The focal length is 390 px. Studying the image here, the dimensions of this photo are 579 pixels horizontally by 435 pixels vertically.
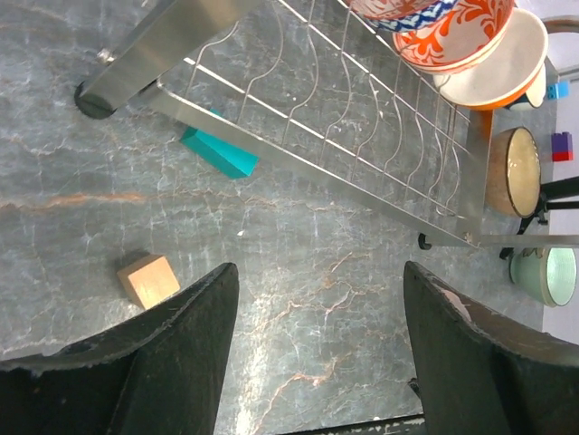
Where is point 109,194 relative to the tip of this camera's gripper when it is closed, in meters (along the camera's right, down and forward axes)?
(-0.125, -0.034, 0.111)

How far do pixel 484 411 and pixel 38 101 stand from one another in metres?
0.266

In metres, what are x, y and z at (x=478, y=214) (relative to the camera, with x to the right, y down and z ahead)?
(0.221, -0.004, 0.438)

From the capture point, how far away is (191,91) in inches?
11.55

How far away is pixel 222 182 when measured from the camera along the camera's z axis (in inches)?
12.11

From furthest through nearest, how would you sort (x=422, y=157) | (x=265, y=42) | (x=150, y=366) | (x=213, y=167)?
(x=422, y=157), (x=265, y=42), (x=213, y=167), (x=150, y=366)

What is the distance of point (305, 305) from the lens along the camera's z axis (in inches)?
14.10

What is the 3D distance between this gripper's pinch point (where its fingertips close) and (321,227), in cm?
22.4

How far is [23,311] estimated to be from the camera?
0.231 m

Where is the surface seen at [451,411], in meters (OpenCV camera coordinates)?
(0.038, 0.045, 0.087)

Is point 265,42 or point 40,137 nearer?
point 40,137

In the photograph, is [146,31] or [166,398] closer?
[166,398]

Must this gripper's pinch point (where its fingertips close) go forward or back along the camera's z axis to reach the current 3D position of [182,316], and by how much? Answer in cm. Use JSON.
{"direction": "back", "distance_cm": 5.7}

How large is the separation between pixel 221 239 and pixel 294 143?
0.363 feet

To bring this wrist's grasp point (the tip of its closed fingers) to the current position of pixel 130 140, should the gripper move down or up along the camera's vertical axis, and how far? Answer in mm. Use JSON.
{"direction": "up", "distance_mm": 69}

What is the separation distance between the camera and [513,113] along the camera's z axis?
664mm

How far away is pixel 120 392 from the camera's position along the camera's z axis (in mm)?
64

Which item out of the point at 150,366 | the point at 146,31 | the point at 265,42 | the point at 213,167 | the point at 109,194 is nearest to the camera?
the point at 150,366

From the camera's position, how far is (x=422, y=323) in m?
0.113

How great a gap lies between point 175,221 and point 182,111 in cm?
9.0

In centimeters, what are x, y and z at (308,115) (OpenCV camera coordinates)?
(1.8, -9.4, 36.3)

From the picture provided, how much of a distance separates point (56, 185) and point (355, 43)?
31.0cm

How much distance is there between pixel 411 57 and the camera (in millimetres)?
387

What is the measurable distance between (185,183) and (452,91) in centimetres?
31.4

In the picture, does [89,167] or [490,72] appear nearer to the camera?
[89,167]

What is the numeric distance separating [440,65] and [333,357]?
29.6 cm

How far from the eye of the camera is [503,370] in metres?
0.061
